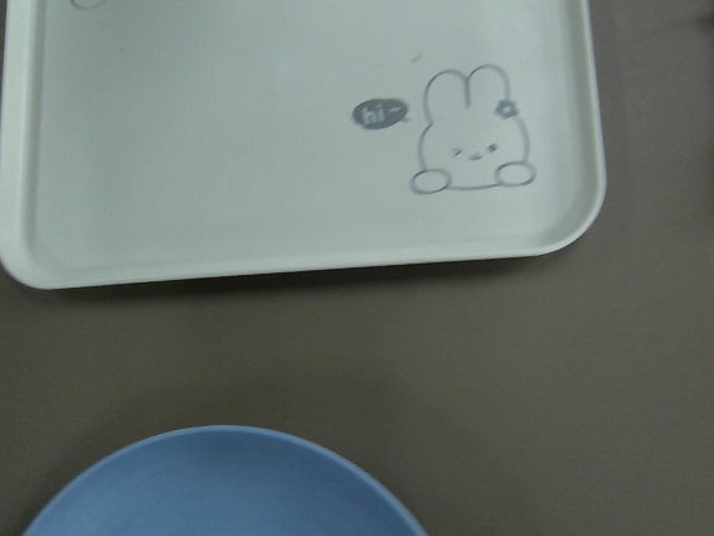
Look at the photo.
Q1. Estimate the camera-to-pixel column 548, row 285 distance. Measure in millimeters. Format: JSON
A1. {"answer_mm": 277}

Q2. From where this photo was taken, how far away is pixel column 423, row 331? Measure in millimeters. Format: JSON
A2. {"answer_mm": 283}

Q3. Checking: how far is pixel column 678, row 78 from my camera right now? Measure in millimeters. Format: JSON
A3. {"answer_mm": 280}

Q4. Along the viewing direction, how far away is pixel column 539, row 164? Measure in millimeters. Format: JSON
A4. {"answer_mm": 283}

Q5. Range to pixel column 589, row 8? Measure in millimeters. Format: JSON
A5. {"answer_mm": 291}

